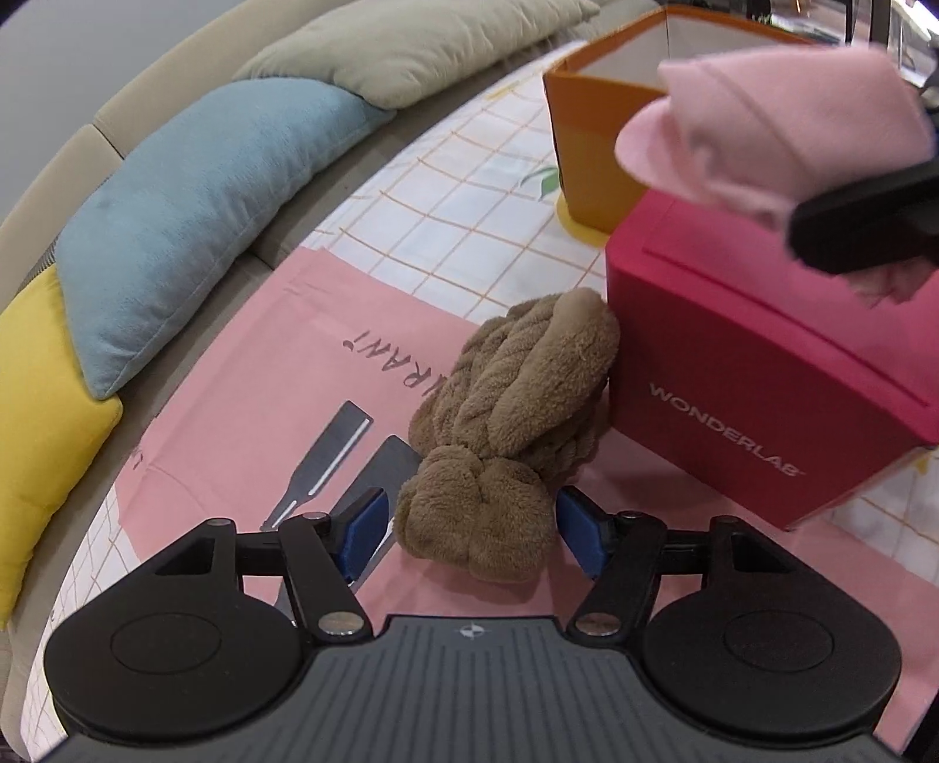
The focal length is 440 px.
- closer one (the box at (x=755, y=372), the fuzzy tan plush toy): The box.
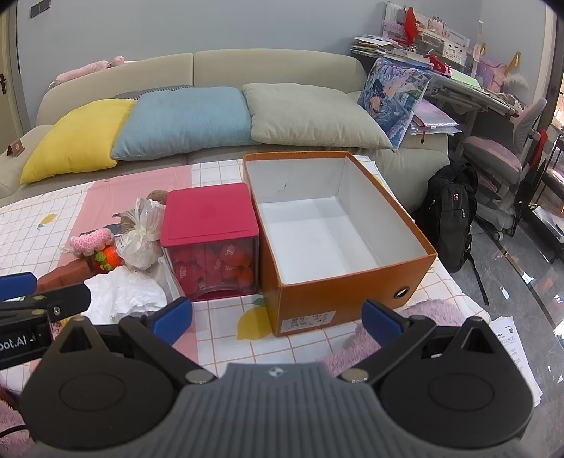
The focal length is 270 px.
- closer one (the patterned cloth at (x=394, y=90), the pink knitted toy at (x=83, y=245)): The pink knitted toy.
